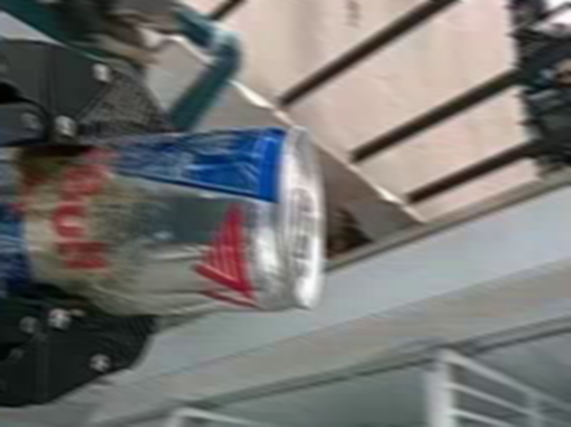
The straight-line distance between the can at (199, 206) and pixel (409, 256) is 7.9 inches.
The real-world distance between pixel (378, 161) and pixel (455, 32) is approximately 63.5 inches.
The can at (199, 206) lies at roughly 5.2 inches from the camera.
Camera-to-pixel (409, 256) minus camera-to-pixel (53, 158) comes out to 6.2 inches.
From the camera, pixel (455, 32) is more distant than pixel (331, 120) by 52.4 inches.
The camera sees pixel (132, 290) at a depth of 5.5 inches.
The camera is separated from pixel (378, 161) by 61.1 inches.
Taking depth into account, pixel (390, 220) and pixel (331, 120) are 14.3 inches apart.
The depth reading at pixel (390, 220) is 61.7 inches.
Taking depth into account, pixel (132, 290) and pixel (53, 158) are 1.7 inches apart.
